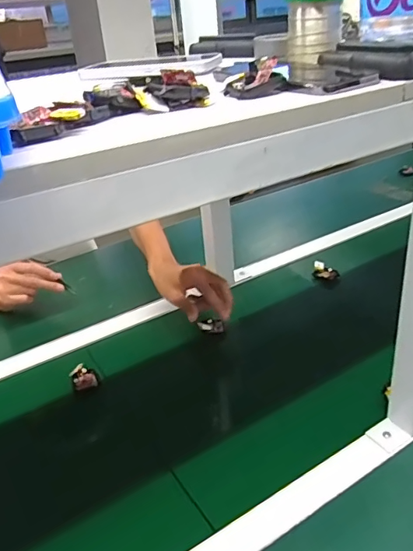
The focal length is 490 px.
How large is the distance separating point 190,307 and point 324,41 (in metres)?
0.419

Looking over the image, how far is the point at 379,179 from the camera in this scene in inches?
43.50

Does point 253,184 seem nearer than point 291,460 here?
Yes

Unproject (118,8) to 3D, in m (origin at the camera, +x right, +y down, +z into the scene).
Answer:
(-0.430, -1.305, 2.369)

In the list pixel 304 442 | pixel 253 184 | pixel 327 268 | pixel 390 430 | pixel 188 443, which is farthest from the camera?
pixel 327 268

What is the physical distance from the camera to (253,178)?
0.369m

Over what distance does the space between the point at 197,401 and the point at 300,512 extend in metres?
0.323

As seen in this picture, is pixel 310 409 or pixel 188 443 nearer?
pixel 310 409

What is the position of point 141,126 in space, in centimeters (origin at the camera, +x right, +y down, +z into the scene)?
(-4.6, -10.7, 35.0)

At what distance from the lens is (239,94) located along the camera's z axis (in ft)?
1.298

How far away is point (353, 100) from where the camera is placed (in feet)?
1.280

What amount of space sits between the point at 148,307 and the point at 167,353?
81 millimetres

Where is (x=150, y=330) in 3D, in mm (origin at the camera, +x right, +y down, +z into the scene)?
(-90, 88, 794)

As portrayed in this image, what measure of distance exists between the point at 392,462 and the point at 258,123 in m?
0.425

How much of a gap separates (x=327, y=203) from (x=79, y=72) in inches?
32.28

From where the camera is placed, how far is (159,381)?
800 millimetres

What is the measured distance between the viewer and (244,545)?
0.493 meters

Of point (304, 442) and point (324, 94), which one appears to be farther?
point (304, 442)

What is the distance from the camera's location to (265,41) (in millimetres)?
556

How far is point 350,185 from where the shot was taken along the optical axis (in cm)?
117.6

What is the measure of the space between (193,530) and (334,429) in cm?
27.5

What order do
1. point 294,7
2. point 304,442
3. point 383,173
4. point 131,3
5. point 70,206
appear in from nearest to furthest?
1. point 70,206
2. point 294,7
3. point 304,442
4. point 383,173
5. point 131,3

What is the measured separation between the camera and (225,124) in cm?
35.2
